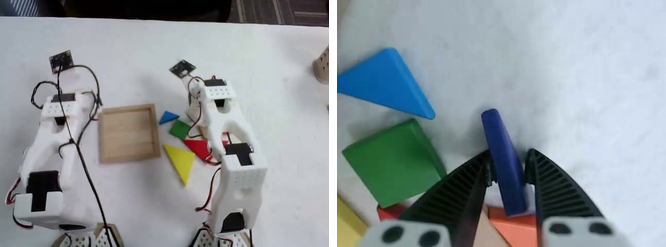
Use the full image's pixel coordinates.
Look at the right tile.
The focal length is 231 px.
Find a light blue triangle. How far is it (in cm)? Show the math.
Position in the image: (386, 83)
Opposite edges: (383, 105), (398, 52)
Size in the image = sqrt((398 - 383)^2 + (105 - 52)^2) = 55 px
Actual size: about 2.3 cm
Distance from the camera = focal length * actual size / size in the image = 231 * 2.3 / 55 = 9.7 cm
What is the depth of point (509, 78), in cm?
10.9
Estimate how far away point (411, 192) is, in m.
0.12
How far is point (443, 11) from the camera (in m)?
0.10
